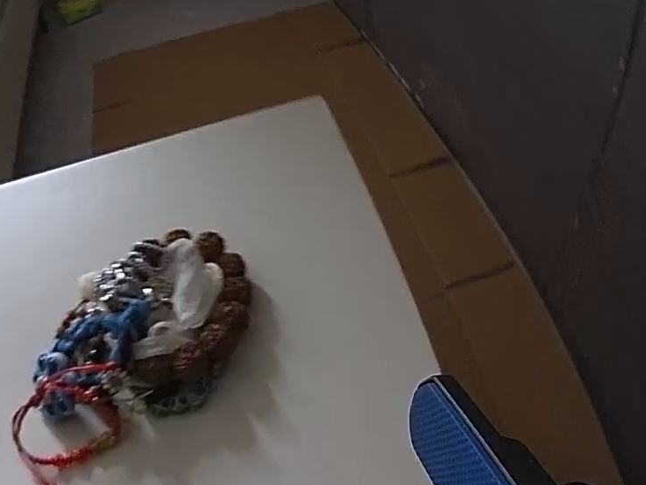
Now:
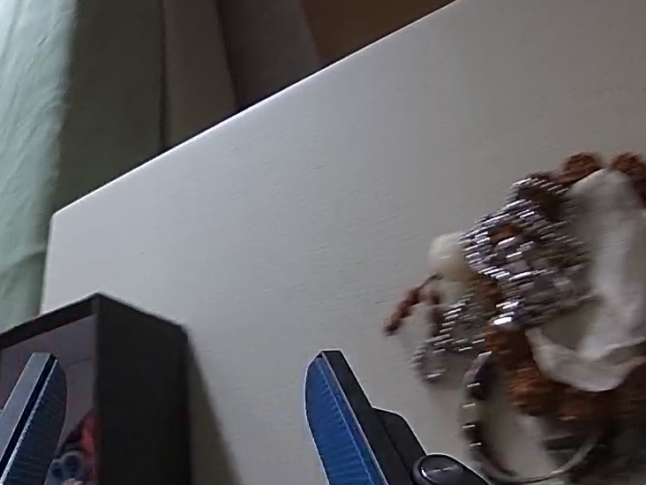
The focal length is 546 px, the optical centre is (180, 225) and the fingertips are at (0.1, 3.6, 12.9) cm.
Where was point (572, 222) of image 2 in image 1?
[165, 267]
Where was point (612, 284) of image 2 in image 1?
[178, 301]
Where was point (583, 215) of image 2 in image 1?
[171, 263]
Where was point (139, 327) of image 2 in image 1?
out of view
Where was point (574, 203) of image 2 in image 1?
[167, 256]
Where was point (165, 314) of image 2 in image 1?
out of view
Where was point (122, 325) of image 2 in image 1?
out of view
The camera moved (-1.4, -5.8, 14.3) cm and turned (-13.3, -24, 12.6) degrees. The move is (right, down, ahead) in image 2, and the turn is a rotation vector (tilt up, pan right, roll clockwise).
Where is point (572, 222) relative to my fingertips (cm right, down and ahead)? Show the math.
Match in image 1: (165, 267)
Lens distortion: too large to triangulate
Estimated depth ≈ 14.2 cm
Right of the camera ≈ 12.6 cm
Down from the camera ≈ -0.1 cm
Offset = (right, down, depth) - fingertips = (12.6, -0.1, 14.2) - (0.1, 3.6, 12.9) = (12.5, -3.7, 1.3) cm
Would closing now pinch that exact spot? no
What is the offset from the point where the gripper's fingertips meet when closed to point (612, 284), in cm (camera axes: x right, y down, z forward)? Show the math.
Match in image 1: (178, 301)
Lens distortion: too large to triangulate
Estimated depth ≈ 12.6 cm
Right of the camera ≈ 13.1 cm
Down from the camera ≈ 1.8 cm
Offset = (right, down, depth) - fingertips = (13.1, 1.8, 12.6) - (0.1, 3.6, 12.9) = (13.0, -1.8, -0.3) cm
Would closing now pinch that exact spot? no
